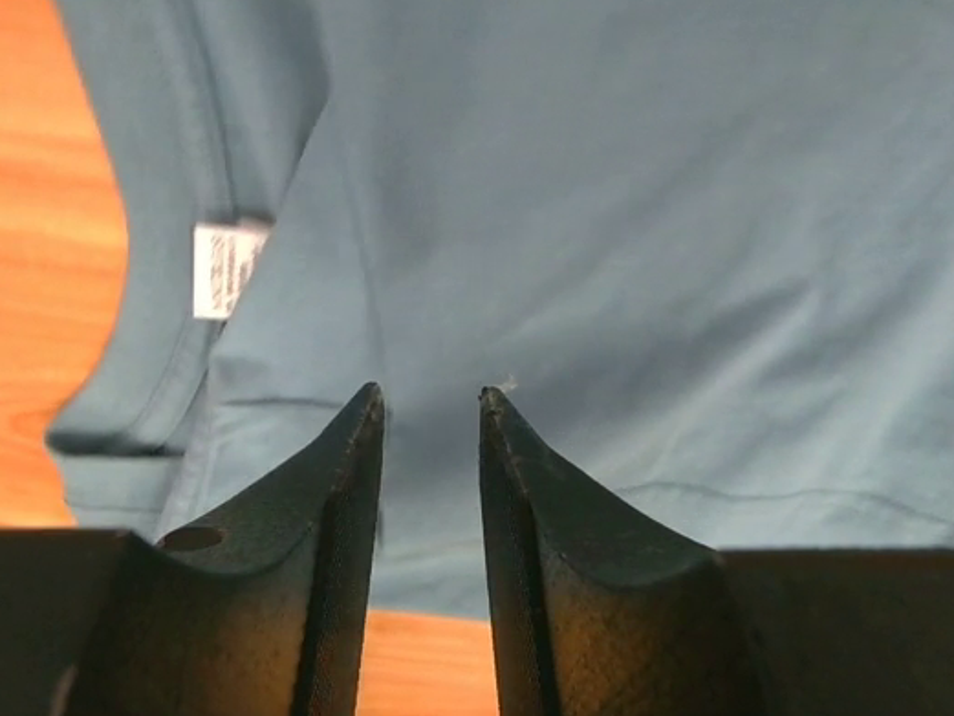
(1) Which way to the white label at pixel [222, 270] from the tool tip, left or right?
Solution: Left, I think.
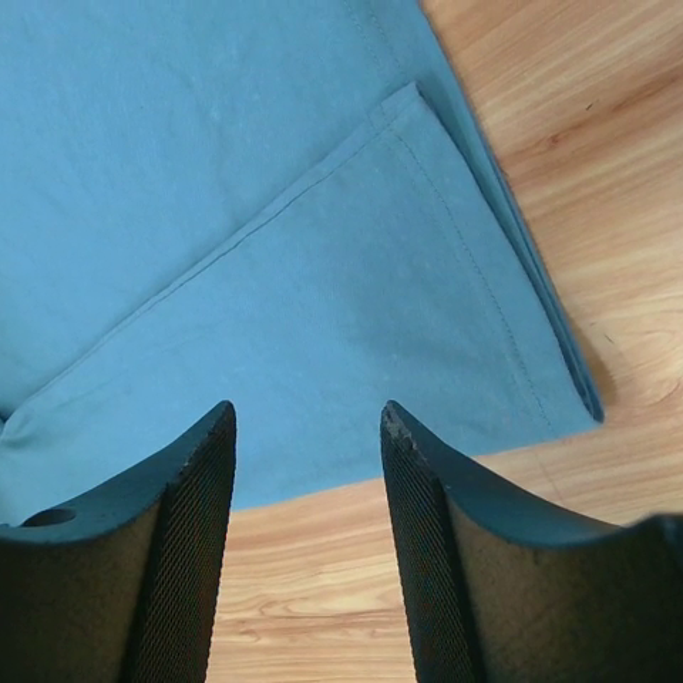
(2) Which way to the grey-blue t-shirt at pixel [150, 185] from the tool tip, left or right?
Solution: Left, I think.
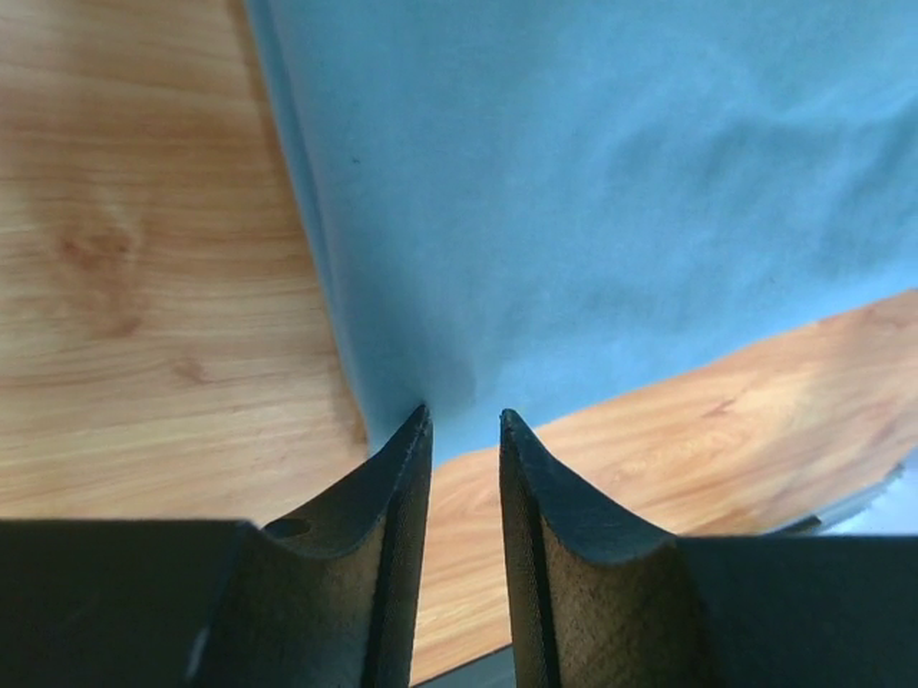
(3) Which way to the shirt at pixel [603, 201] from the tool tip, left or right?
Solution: Right, I think.
